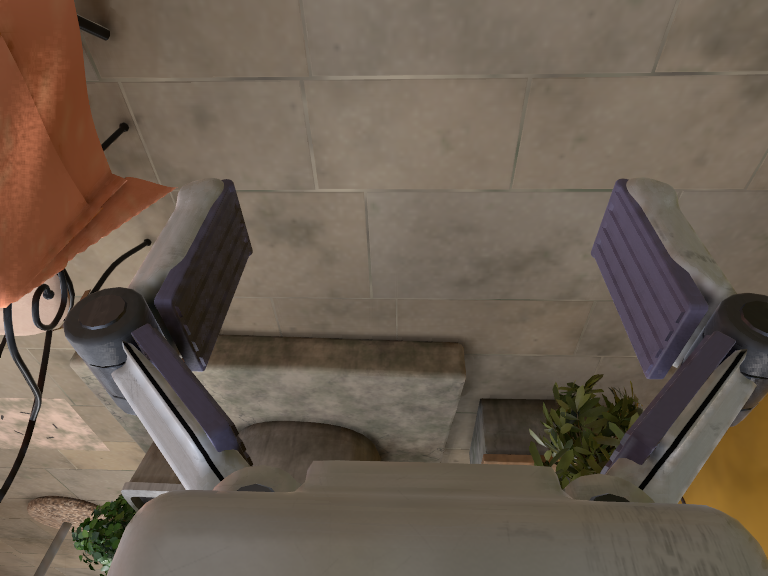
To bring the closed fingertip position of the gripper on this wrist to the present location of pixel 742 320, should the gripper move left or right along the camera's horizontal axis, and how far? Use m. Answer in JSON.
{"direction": "right", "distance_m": 0.054}

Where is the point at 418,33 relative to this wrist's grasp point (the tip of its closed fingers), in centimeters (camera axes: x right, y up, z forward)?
(7.0, 57.0, 101.3)

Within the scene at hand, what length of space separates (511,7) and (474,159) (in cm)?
38.2

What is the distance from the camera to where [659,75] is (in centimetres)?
119.5

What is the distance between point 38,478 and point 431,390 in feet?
8.715

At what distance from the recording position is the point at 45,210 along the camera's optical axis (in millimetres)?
804

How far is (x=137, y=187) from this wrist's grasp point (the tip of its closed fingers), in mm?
1069

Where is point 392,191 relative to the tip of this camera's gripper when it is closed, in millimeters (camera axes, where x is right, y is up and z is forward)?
(15, 264, 1324)

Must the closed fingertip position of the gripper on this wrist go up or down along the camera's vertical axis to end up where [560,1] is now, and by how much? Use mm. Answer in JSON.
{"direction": "up", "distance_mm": 611}

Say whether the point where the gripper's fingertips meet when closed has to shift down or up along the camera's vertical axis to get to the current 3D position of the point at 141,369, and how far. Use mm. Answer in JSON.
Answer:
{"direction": "down", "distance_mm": 34}

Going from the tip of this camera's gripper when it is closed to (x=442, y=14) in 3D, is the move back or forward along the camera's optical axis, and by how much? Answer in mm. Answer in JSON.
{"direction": "forward", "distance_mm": 983}

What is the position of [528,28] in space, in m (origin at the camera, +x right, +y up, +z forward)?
(0.330, 0.592, 1.132)

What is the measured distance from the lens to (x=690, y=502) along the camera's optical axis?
218.5 cm

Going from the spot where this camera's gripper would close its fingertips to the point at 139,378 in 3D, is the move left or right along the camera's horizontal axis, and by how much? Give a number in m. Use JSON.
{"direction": "left", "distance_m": 0.055}

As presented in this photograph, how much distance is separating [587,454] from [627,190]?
4.891 feet

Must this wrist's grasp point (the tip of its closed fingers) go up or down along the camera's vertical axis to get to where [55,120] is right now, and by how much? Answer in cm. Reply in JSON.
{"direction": "up", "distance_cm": 25.1}

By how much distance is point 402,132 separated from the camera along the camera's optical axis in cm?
132.4

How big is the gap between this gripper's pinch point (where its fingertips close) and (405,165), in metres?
1.301

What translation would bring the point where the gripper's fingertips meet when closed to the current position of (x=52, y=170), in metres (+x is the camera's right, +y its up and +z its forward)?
(-0.551, 0.172, 0.674)

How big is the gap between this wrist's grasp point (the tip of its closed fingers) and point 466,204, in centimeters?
138.4
